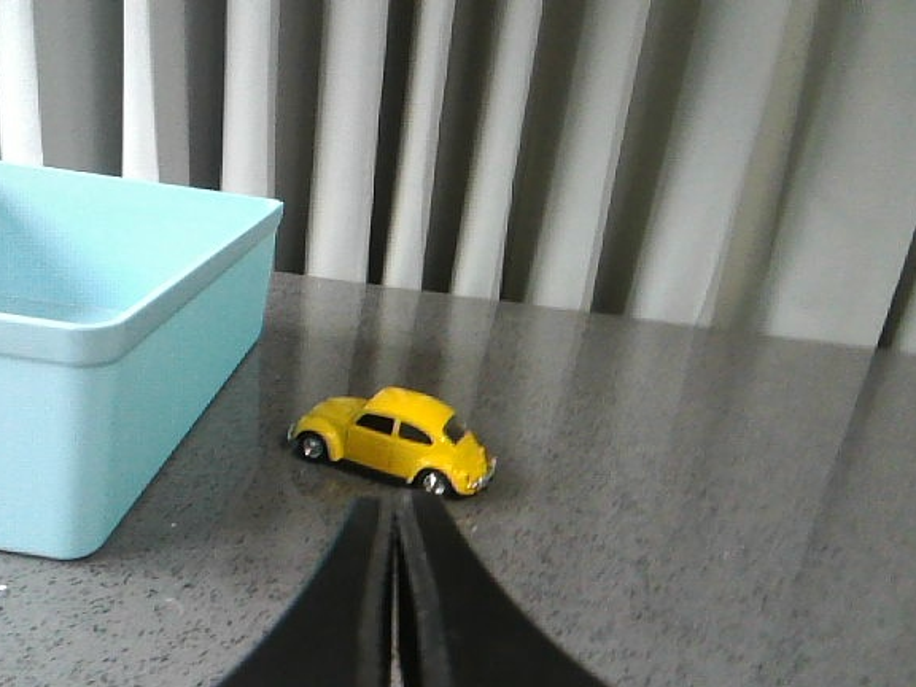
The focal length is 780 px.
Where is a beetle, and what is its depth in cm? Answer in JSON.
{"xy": [395, 441], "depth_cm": 40.5}
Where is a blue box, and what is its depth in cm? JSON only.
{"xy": [56, 341], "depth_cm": 27.3}
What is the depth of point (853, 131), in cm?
72.2
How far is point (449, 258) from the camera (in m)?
0.799
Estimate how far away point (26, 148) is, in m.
0.749
